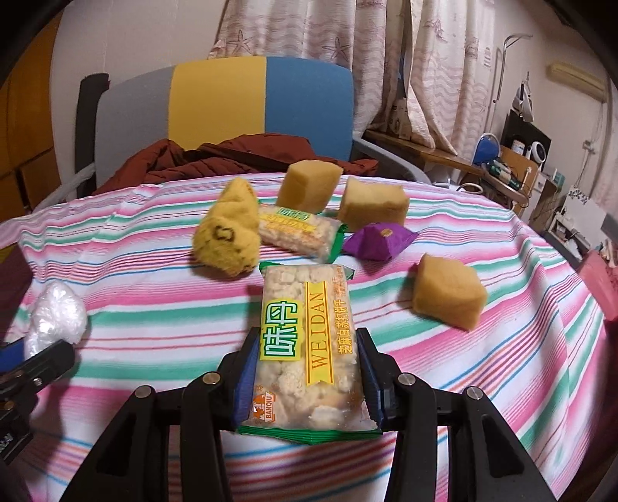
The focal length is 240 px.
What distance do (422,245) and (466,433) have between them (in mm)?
236

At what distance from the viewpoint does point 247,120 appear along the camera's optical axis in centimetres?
73.1

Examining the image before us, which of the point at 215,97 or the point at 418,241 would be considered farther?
the point at 215,97

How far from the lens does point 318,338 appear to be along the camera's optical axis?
4.14 inches

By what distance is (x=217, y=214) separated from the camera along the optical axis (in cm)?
16.1

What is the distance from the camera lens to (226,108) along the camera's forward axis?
68.5cm

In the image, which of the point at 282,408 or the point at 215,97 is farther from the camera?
the point at 215,97

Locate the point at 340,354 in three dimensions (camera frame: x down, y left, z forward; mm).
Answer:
(37, -14, 99)

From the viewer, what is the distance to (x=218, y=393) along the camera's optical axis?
69 mm

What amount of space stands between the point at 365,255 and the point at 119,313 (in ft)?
0.709

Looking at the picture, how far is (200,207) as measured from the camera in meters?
0.268

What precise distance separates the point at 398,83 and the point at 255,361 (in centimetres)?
133.8

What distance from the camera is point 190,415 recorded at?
0.054 meters

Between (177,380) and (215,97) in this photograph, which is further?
(215,97)

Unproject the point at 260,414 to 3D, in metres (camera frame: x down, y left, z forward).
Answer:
(0.058, 0.019, 0.083)

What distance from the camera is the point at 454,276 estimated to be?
166mm

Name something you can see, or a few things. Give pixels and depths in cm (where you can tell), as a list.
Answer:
- purple wrapped sweet (376, 241): 20.5 cm
- plastic bag (55, 315)
- cluttered desk (513, 165)

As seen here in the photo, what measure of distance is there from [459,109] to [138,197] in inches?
63.92
